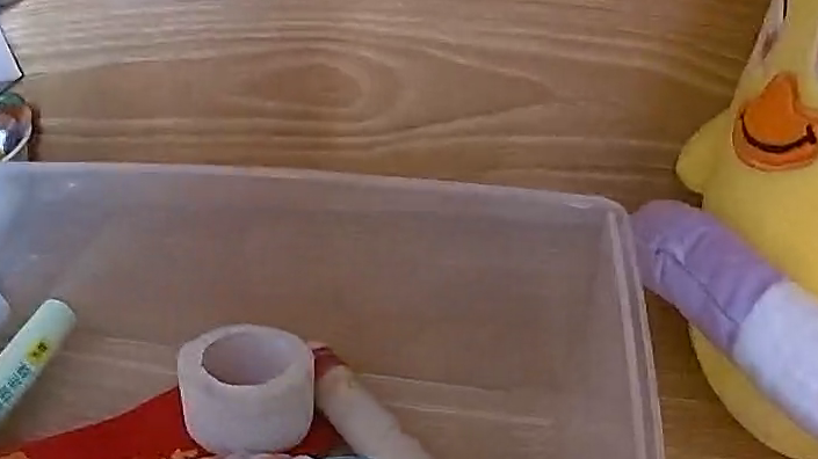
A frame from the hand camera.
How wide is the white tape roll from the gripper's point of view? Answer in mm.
39
